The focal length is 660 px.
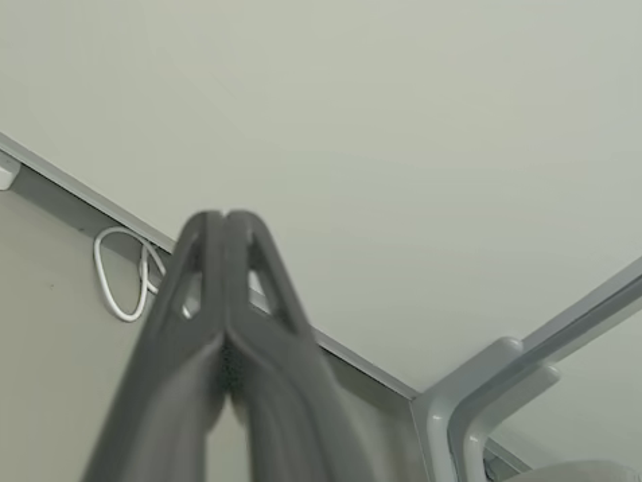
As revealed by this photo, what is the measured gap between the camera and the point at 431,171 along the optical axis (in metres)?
0.790

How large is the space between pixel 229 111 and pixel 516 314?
1.567 ft

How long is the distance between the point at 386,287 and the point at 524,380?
0.267m

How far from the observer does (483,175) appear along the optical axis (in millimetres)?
795

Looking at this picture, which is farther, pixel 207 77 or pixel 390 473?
pixel 390 473

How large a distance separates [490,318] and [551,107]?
312 mm

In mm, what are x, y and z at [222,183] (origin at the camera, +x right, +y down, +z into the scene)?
(-118, -71, 790)

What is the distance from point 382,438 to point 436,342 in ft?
0.589

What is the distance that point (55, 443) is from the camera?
0.634 m

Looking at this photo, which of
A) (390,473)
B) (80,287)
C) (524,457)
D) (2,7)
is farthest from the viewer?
(524,457)

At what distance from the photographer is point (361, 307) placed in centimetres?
91.3

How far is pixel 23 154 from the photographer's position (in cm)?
75.6

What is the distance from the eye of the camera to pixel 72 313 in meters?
0.749

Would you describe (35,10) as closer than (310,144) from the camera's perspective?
Yes

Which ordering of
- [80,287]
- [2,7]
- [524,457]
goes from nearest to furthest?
[2,7], [80,287], [524,457]

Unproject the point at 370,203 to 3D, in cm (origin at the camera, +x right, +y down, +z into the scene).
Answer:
(6.1, -4.7, 81.4)

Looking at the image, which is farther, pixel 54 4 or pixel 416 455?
pixel 416 455

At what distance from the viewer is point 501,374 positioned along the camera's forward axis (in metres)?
1.003

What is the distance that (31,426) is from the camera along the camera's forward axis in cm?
62.7

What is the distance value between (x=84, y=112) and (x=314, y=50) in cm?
27.4

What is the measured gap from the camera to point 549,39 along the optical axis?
701 millimetres

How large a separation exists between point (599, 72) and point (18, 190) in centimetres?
70.2

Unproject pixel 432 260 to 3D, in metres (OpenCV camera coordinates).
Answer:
(0.142, 0.023, 0.870)
